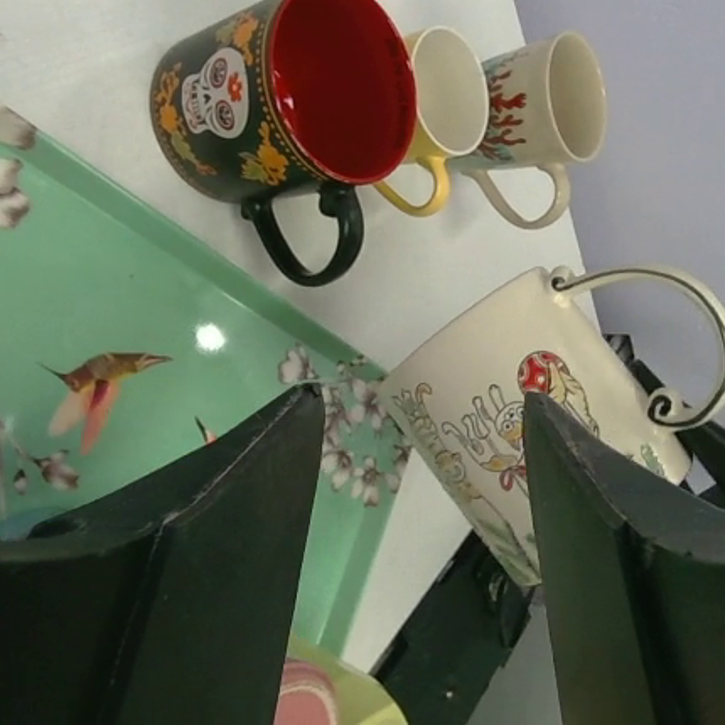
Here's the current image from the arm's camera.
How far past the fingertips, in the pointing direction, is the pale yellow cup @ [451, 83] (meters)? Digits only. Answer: 0.328
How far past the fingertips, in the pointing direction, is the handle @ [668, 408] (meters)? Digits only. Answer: 0.071
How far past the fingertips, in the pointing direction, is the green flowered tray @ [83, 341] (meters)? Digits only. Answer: 0.126
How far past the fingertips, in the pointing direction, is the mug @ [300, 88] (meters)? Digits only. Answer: 0.292
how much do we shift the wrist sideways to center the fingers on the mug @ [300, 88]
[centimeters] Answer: left 8.7
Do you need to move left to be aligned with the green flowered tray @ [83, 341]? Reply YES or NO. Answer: YES
